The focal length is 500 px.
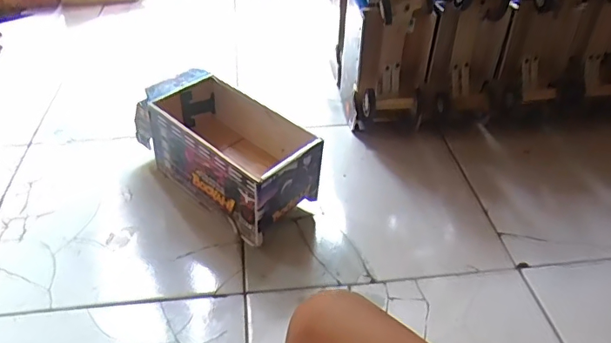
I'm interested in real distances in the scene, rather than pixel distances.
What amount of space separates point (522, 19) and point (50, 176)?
868mm

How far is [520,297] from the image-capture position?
27.43 inches

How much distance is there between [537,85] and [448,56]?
6.81 inches

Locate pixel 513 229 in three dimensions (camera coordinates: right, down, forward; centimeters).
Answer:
(33.0, 9.2, 79.8)

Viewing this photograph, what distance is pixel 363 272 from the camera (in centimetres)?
73.5

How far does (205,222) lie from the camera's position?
2.589 ft

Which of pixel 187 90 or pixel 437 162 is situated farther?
pixel 437 162

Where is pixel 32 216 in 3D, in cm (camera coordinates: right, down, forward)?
(-43.9, 7.2, 81.0)

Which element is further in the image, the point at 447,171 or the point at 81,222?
the point at 447,171

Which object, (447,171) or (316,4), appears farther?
(316,4)

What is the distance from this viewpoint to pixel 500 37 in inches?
35.85

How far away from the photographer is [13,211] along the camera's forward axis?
0.818 m

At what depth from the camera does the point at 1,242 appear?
0.769 m

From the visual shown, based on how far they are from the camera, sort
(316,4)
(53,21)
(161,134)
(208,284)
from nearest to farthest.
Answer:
(208,284)
(161,134)
(316,4)
(53,21)

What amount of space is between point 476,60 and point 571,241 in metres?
0.394

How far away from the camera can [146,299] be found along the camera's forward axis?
0.688m

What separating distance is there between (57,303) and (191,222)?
0.716 feet

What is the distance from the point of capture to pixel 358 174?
0.895m

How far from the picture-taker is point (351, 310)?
53.4 centimetres

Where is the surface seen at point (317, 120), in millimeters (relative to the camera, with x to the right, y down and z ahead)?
(26, -111, 1097)

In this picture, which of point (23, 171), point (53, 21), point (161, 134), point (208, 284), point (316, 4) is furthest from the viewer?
point (53, 21)

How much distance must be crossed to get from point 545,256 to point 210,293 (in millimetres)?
493

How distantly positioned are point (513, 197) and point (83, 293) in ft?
2.310
